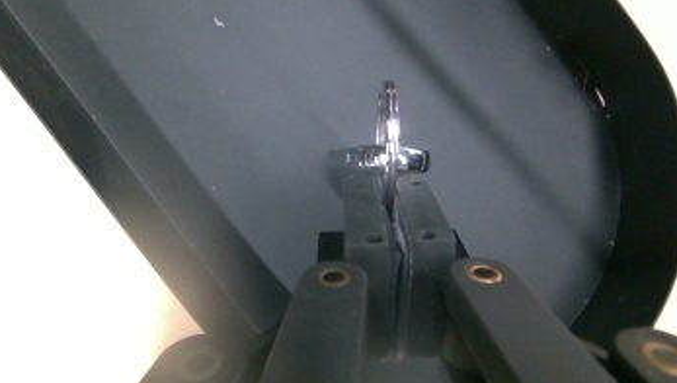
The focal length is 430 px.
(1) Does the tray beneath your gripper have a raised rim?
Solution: Yes, it does.
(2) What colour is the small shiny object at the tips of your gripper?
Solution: The small shiny object is silver.
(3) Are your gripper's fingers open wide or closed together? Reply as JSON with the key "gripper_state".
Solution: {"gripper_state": "closed"}
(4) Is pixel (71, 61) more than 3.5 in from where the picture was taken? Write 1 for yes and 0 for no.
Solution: 1
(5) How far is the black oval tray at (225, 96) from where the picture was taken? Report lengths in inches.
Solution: The depth is 5.9 in.
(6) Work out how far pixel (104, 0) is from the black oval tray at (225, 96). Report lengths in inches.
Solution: I get 2.2 in.
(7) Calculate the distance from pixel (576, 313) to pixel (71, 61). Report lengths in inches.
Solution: Best guess: 7.9 in.
